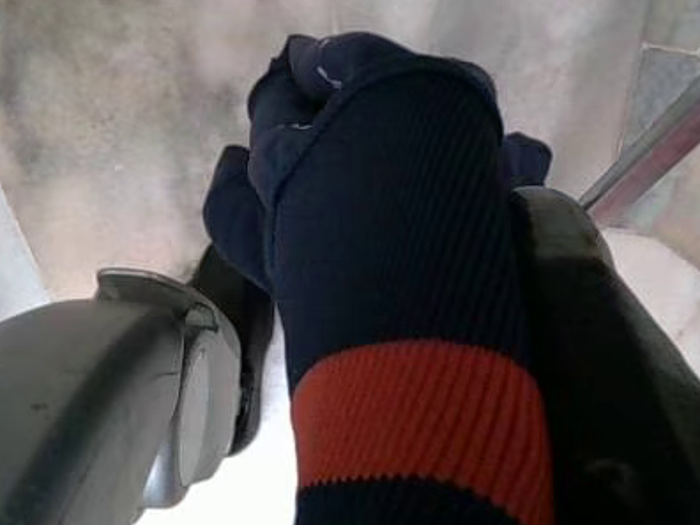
What's the distance to pixel x=182, y=446 from the camera position? I need it in cm. Roughly is fine. Write numbers in words. -> Thirty centimetres
What's the distance to pixel x=175, y=262 from the camera position? I need it in cm. Roughly is fine. Write numbers in words. -> Sixty-six centimetres
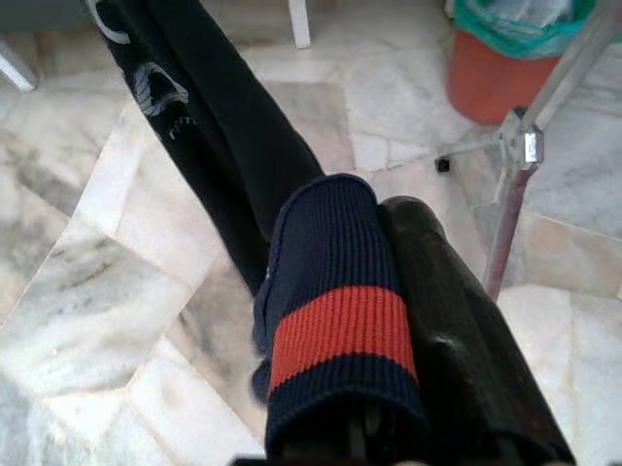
What's the distance to pixel x=83, y=203 from the camera position? I need it in cm. Roughly is fine. Write numbers in words. -> Eighty-nine centimetres
What's the distance to pixel x=353, y=445 from the camera position? I need it in cm. Roughly is fine. Write numbers in words. -> Seven centimetres
